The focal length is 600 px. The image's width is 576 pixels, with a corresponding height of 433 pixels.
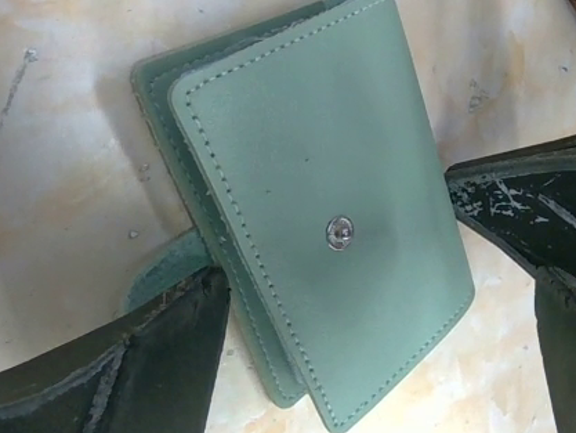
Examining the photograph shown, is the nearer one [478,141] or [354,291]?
[354,291]

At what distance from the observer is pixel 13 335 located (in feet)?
0.458

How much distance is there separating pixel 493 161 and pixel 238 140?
0.287 feet

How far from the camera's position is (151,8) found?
0.144m

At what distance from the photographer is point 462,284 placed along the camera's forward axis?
0.616 ft

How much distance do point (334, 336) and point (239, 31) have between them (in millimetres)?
83

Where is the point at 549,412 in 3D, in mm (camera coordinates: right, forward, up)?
(123, 268, -93)

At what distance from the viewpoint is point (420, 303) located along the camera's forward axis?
175 millimetres

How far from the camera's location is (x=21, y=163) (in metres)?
0.135

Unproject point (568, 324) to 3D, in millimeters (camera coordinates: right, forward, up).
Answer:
(58, 116, -22)

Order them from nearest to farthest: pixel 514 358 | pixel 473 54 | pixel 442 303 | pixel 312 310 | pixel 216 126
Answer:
pixel 216 126 → pixel 312 310 → pixel 442 303 → pixel 473 54 → pixel 514 358

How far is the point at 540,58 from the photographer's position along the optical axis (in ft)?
0.740

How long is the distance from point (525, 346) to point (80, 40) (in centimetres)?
20.8

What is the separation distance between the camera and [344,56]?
0.150m

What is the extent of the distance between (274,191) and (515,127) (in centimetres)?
12.6

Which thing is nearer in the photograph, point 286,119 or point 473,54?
point 286,119

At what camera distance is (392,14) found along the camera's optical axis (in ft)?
0.521

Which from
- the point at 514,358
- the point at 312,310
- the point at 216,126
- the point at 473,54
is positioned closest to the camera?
the point at 216,126

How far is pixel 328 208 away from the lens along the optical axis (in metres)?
0.151

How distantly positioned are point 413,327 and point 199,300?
74mm

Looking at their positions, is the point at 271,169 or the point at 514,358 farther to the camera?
the point at 514,358

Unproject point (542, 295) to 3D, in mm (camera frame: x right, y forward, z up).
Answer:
(61, 135, -19)

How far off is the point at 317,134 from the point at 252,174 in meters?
0.021
